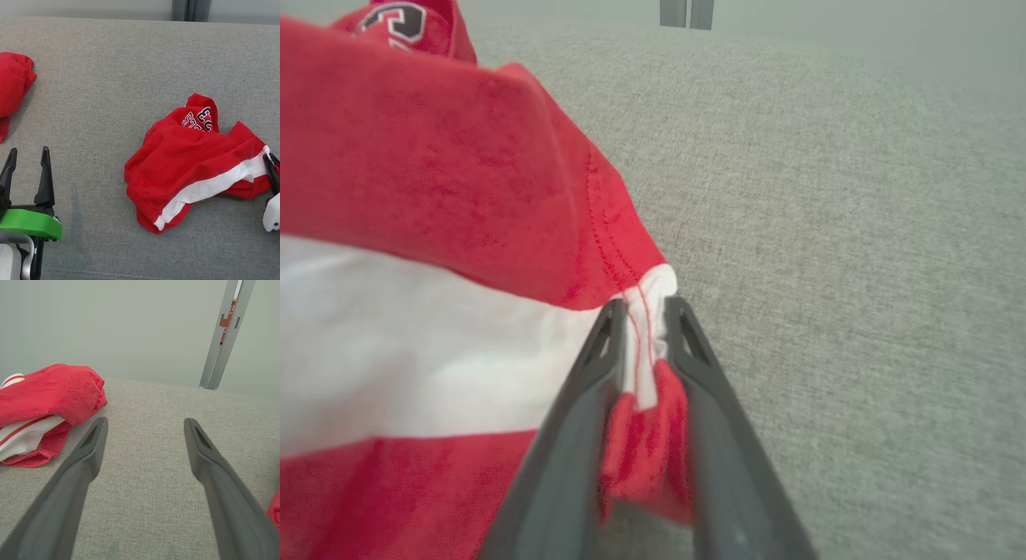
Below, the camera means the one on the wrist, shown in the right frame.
The spot at [816, 119] from the spot at [752, 282], distance? I need it in cm. 10.6 cm.
Which of the two, the spot at [1001, 165] or the spot at [752, 282], is further from the camera? The spot at [1001, 165].
the depth at the spot at [994, 49]? I need it in cm. 47.2 cm.
Camera distance of the spot at [927, 69]? I need it in cm. 22.8 cm.
Estimate the real-world distance between the spot at [598, 95] and the spot at [994, 49]. I need it in cm. 55.7 cm.
